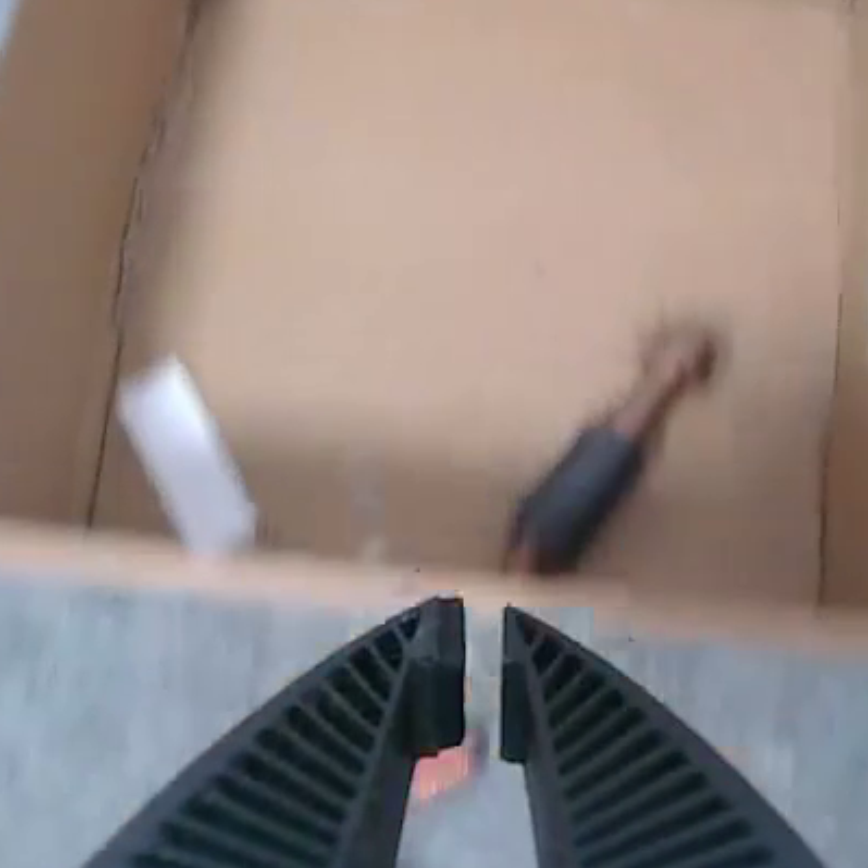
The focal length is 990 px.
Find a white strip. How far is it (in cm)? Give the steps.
Pixel: (190, 457)
Edge pixels: (151, 481), (225, 444)
Apparent size = sqrt((225 - 151)**2 + (481 - 444)**2) = 83 px
Physical size ~ 2.1 cm
Distance from the camera = focal length * physical size / apparent size = 990 * 2.1 / 83 = 25.0 cm
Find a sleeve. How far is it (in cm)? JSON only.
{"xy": [601, 462], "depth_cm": 22.9}
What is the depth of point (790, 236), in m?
0.249
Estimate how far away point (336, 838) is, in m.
0.092
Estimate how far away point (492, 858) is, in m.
0.225
